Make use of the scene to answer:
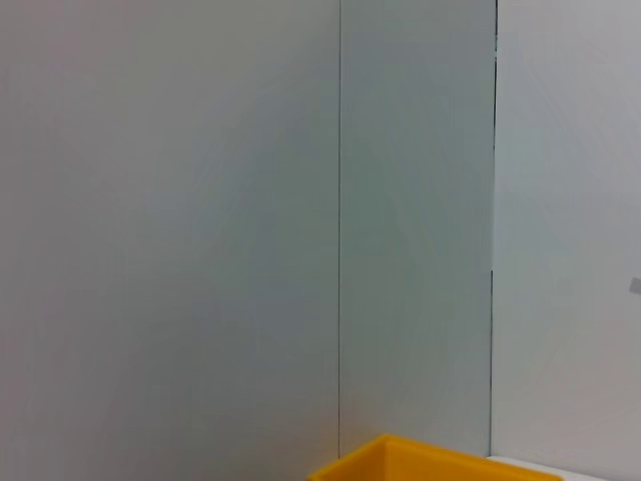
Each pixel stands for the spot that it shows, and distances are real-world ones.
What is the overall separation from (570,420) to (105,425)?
702mm

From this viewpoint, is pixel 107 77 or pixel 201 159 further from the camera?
pixel 201 159

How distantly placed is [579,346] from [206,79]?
661 millimetres

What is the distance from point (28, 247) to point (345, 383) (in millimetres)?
344

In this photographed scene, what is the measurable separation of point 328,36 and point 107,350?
331mm

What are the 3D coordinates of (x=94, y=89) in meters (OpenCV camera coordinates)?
(-0.127, -0.089, 0.356)

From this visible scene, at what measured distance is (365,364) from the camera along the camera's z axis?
0.617m

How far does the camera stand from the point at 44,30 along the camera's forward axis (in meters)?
0.330

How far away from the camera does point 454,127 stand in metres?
0.770

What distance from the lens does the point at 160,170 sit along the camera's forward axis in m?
0.397

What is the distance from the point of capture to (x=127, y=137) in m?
0.376

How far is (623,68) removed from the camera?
0.790 metres

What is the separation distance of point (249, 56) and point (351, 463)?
0.381 m

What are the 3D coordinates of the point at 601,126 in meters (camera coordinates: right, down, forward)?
(0.378, -0.153, 0.810)

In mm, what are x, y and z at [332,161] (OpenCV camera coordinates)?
(17, -74, 555)

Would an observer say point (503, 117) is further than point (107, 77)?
Yes

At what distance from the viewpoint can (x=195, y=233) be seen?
1.390 feet

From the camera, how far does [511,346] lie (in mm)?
895

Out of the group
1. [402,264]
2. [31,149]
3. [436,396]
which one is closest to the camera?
[31,149]

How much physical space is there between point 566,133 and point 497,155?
9.4 cm

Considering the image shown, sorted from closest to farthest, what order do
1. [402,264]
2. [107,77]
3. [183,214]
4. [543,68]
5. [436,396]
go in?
[107,77], [183,214], [402,264], [436,396], [543,68]

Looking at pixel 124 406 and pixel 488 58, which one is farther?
pixel 488 58

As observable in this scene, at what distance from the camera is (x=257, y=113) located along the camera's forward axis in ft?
1.541
